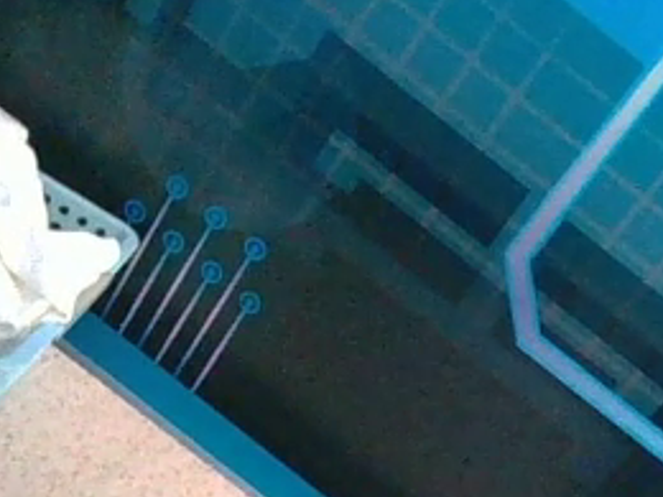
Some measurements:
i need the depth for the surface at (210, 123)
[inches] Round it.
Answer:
29 in
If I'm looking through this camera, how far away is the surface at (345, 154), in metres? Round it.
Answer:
0.71 m
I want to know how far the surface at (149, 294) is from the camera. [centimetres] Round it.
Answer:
80 cm
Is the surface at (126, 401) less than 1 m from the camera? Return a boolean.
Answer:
True
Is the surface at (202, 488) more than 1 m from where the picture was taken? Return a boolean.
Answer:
False
